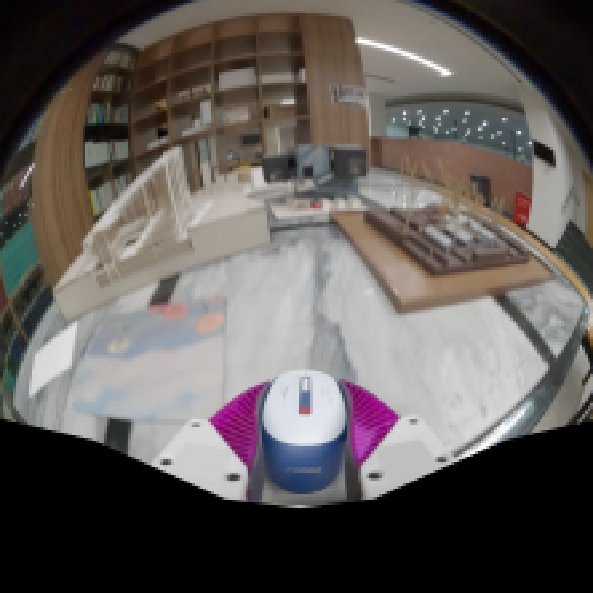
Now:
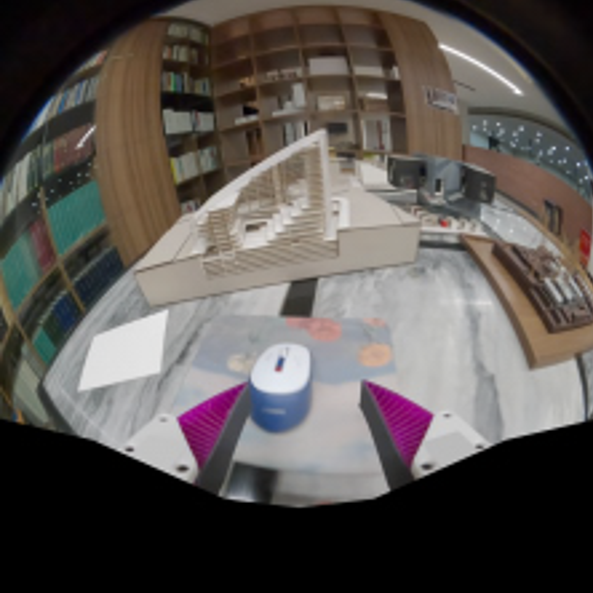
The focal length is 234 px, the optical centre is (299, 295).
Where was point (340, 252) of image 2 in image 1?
[194, 247]
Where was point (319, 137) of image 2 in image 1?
[172, 154]
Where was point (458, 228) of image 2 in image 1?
[330, 207]
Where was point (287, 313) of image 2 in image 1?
[152, 305]
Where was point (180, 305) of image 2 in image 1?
[85, 316]
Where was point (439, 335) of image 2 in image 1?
[276, 298]
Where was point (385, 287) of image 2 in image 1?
[235, 269]
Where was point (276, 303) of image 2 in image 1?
[146, 298]
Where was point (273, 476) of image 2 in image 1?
[129, 426]
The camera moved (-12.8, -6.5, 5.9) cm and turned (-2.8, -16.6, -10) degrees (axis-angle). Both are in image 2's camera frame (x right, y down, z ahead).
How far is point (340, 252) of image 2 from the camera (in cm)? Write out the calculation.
Same point in image 1: (194, 247)
Lens distortion: too large to triangulate
Depth by eye ≈ 39.7 cm
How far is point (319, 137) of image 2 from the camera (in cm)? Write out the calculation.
Same point in image 1: (172, 154)
Lens distortion: too large to triangulate
Depth by eye ≈ 32.1 cm
